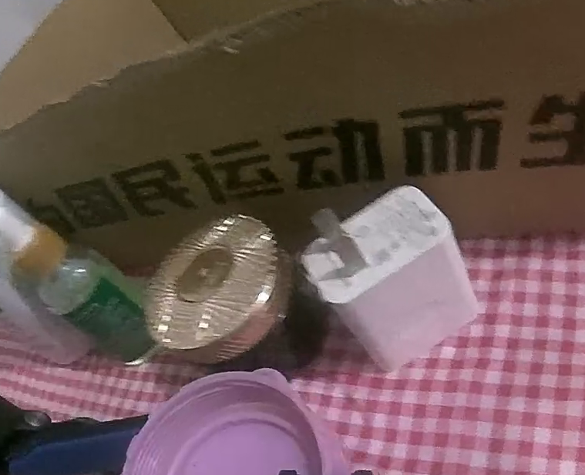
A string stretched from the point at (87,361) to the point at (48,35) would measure 19.5 cm.
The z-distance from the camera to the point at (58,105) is 19.4 cm.
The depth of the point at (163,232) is 25.7 cm.
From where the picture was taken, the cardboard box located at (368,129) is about 17.7 cm away.
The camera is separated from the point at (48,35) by 31.3 cm.
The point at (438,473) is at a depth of 16.3 cm.
